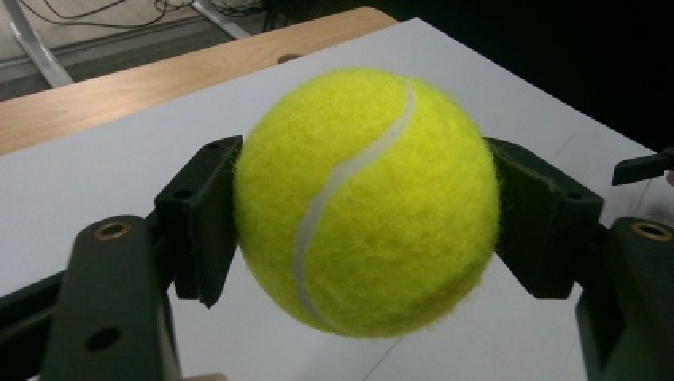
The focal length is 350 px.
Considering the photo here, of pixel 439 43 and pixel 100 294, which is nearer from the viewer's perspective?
pixel 100 294

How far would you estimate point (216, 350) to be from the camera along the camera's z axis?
20.6cm

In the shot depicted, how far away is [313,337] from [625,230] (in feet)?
0.62

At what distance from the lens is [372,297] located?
0.08 metres

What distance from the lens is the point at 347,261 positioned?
75 millimetres

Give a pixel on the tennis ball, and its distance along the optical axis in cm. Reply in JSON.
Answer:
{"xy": [366, 197], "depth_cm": 7.1}

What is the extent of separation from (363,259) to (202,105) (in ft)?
1.06

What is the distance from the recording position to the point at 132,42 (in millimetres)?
1619

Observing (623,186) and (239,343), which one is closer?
(239,343)

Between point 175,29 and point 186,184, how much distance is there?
2.03 metres

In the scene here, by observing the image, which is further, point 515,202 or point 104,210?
point 104,210

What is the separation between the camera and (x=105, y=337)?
52mm

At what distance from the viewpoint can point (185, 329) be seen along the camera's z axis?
0.690ft

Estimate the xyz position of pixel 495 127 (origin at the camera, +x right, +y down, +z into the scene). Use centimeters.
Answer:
(19.0, -7.6, 41.3)

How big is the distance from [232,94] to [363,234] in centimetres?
33.4

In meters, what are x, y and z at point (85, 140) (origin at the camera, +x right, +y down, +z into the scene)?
(-0.216, -0.043, 0.293)

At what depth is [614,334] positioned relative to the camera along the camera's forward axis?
66 mm

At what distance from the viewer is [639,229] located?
71 mm
